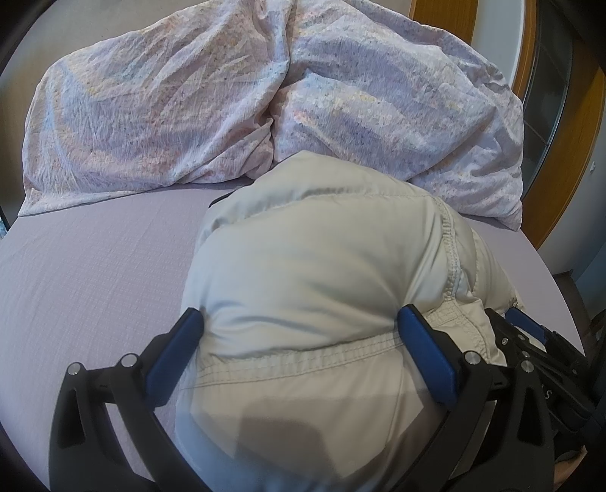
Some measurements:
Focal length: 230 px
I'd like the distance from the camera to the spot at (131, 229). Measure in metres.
I'd estimate 0.197 metres.
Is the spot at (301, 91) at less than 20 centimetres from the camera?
no
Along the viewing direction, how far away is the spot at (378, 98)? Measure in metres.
The depth is 0.267 metres.
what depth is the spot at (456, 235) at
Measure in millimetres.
Estimated at 126 millimetres.
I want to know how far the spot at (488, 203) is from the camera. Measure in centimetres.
32.3 centimetres.
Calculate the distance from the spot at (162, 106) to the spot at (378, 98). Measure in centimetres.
Roughly 29.6 centimetres.
